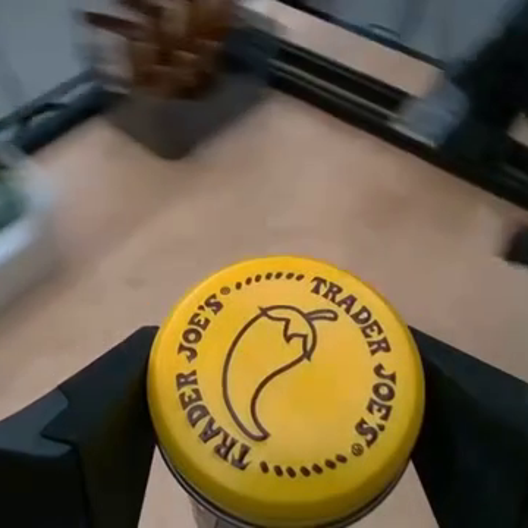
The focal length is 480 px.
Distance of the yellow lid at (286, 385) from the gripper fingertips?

The yellow lid at (286, 385) sits 33 millimeters from the gripper's fingertips.

